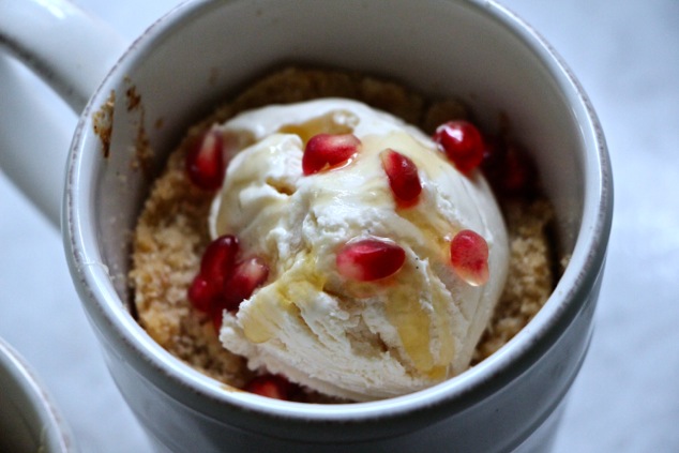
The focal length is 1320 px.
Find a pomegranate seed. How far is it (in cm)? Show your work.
Pixel: (370, 259)
Edge pixels: (336, 262), (405, 256)
Size in pixels = sqrt((405 - 336)^2 + (262 - 256)^2) = 69 px
Real size ≈ 1.1 cm
Distance from the camera = focal length * real size / size in pixels = 1320 * 1.1 / 69 = 21.0 cm
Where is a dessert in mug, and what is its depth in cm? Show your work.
Pixel: (340, 242)
Edge pixels: (134, 252), (548, 229)
Size in pixels = sqrt((548 - 134)^2 + (252 - 229)^2) = 415 px
Real size ≈ 6.9 cm
Distance from the camera = focal length * real size / size in pixels = 1320 * 6.9 / 415 = 21.9 cm
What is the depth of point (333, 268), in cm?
20.5
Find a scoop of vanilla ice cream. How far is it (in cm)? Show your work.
Pixel: (333, 216)
Edge pixels: (258, 109), (436, 381)
Size in pixels = sqrt((436 - 258)^2 + (381 - 109)^2) = 325 px
Real size ≈ 5.2 cm
Distance from the camera = focal length * real size / size in pixels = 1320 * 5.2 / 325 = 21.1 cm
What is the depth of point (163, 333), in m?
0.22
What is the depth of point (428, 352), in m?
0.21
